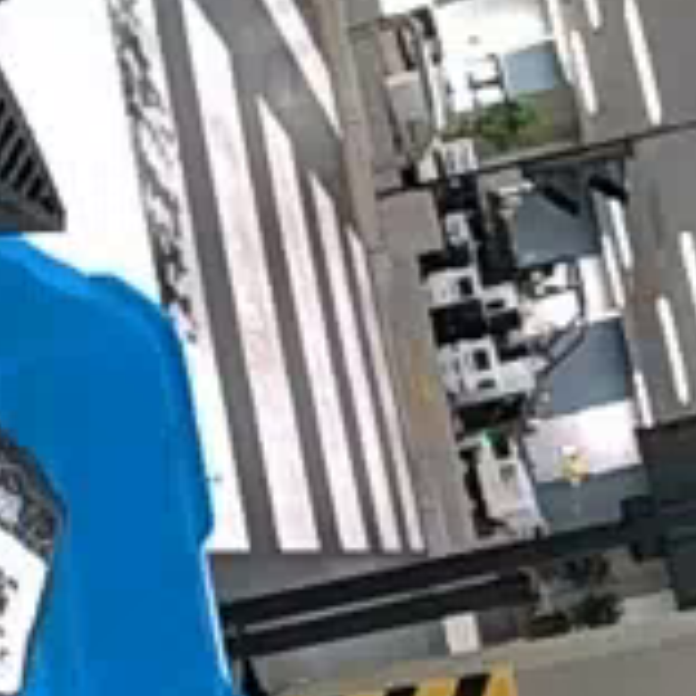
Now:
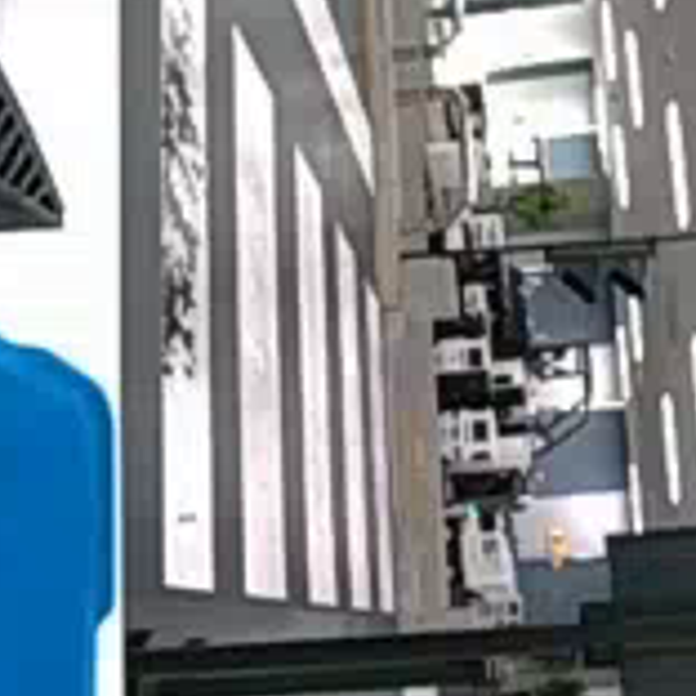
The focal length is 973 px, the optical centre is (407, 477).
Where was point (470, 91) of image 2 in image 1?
[421, 16]
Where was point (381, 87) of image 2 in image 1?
[332, 24]
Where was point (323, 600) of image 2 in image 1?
[355, 546]
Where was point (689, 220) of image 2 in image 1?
[661, 115]
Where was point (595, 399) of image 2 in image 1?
[590, 311]
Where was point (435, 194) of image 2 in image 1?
[401, 127]
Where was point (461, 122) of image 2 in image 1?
[417, 50]
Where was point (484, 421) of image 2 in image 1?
[483, 349]
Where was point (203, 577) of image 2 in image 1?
[238, 537]
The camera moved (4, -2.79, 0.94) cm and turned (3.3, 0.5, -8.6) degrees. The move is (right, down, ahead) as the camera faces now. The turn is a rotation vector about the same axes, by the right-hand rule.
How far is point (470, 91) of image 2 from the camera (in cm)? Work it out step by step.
In image 1: (421, 16)
Lens distortion: small
Corrected for the turn = (421, 16) rotated by (-3.3, -0.5, 8.6) degrees = (475, 89)
Parallax in x = 475 - 470 = 5 px, too small to triangulate
Depth ≈ 869.7 cm
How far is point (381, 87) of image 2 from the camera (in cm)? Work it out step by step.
In image 1: (332, 24)
Lens distortion: small
Corrected for the turn = (332, 24) rotated by (-3.3, -0.5, 8.6) degrees = (388, 84)
Parallax in x = 388 - 381 = 7 px, too small to triangulate
Depth ≈ 678.3 cm
